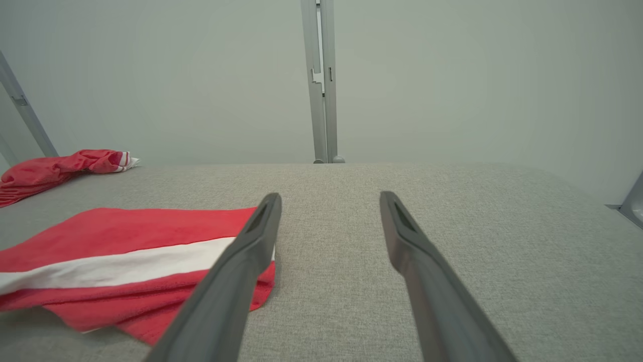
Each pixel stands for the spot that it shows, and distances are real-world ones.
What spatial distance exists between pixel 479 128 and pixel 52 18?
4.090 feet

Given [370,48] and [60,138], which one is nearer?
[370,48]

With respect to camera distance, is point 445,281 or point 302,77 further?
point 302,77

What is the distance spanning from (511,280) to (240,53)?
727 mm

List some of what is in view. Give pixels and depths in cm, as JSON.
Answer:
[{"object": "grey post", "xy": [321, 81], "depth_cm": 68.0}]

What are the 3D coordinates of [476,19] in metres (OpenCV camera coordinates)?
(0.365, -0.379, 0.567)

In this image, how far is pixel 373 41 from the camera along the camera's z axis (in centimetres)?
62.0

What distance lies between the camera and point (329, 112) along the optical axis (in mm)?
721

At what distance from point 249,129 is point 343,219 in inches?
22.17

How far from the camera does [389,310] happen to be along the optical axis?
20.2 cm

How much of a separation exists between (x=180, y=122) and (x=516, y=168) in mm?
871

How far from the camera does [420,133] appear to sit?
2.350 feet

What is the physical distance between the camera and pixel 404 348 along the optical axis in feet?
0.587

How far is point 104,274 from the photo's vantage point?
0.198m

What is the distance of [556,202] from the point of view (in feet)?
1.060

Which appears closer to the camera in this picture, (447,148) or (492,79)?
(492,79)

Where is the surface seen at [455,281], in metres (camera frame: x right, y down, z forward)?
(0.036, 0.027, 0.065)

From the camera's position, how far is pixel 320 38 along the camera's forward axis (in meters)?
0.631
